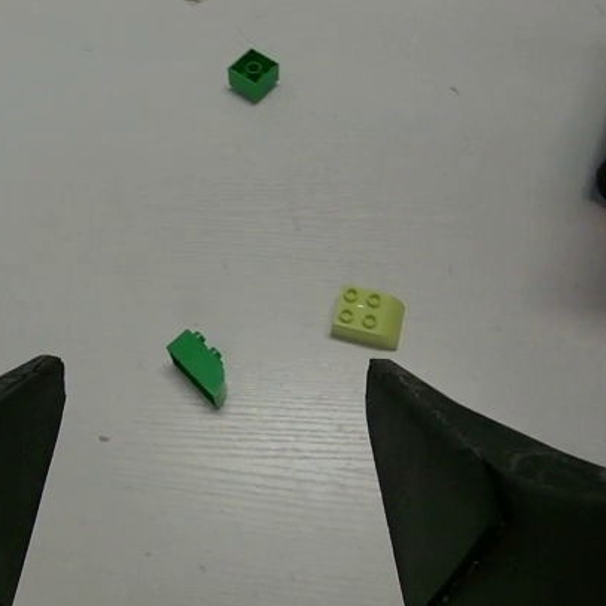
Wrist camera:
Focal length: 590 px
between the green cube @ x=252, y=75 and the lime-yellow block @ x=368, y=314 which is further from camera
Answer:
The green cube
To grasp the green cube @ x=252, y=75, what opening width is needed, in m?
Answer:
Approx. 0.040 m
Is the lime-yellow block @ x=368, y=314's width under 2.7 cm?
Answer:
No
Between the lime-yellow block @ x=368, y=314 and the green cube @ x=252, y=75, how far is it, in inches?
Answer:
Approx. 9.4 in
